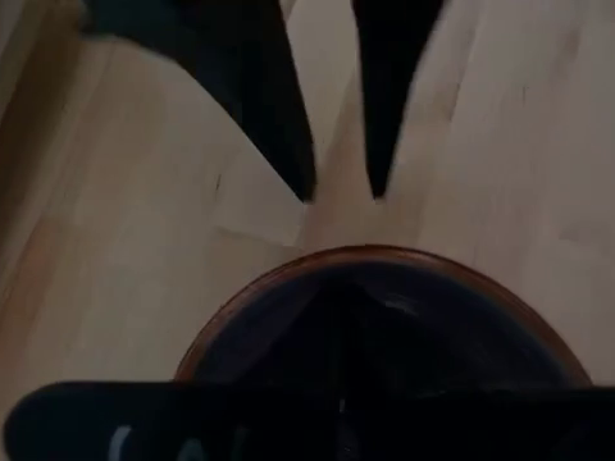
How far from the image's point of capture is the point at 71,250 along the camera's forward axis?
206mm

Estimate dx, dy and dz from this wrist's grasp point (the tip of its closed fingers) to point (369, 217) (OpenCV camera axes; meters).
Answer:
(0.018, -0.026, 0.079)

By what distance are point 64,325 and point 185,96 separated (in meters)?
0.128

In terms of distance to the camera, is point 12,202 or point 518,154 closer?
point 518,154

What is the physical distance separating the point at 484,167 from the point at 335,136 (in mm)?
70

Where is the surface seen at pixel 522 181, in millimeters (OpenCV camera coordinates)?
(95, -22, 183)

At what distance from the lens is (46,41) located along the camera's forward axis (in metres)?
0.233

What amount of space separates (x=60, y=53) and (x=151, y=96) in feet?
0.210

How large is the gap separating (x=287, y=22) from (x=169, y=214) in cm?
11.5

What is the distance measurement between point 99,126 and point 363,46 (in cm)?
17.5

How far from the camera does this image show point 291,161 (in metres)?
0.126

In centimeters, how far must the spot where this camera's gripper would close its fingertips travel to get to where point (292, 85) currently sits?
6.5

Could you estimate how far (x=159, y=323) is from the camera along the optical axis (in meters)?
0.192

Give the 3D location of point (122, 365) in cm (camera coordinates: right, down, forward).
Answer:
(-8.6, 6.3, 19.0)

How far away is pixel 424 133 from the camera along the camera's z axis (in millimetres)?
193

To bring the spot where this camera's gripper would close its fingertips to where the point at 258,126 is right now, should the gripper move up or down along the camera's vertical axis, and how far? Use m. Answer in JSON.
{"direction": "up", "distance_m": 0.049}

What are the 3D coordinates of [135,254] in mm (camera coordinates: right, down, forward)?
(-84, 12, 201)

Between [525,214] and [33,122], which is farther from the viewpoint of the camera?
[33,122]

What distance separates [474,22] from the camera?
0.201 m

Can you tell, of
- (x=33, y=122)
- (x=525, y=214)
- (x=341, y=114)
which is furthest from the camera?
(x=33, y=122)

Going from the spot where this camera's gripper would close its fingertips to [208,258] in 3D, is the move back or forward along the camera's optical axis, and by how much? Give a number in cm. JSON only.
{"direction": "forward", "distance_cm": 8.6}

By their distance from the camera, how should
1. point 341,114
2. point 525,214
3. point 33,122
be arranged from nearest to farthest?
point 525,214 → point 341,114 → point 33,122

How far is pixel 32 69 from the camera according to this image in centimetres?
23.1

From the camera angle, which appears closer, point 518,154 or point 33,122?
point 518,154

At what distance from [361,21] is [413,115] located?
4.47 inches

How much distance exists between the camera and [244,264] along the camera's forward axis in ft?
0.631

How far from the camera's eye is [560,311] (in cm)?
17.1
